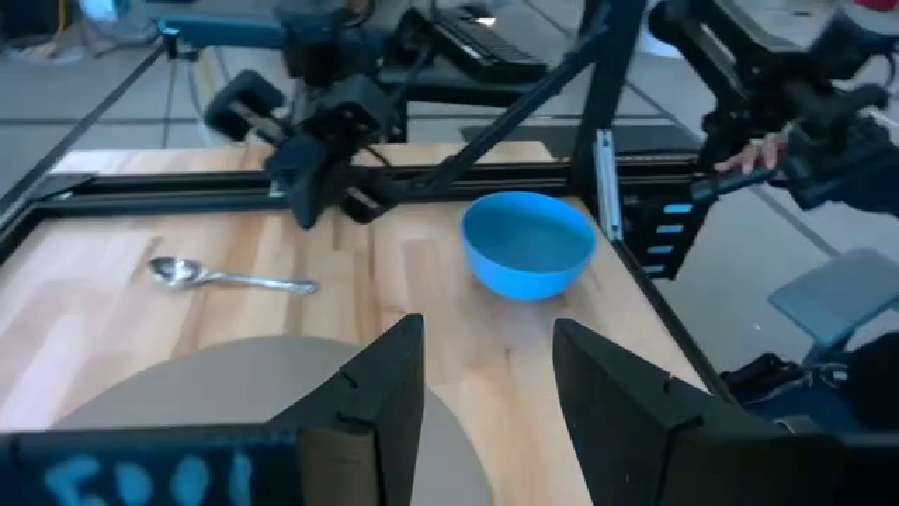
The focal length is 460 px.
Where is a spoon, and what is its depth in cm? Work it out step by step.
Location: (232, 276)
Edges: (151, 269), (308, 293)
Size in the image = sqrt((308 - 151)**2 + (293 - 269)**2) = 159 px
Physical size ~ 17.3 cm
Depth = focal length * physical size / size in the image = 460 * 17.3 / 159 = 50.1 cm
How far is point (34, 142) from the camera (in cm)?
239.4
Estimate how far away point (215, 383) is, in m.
0.410
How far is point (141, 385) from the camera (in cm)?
40.3
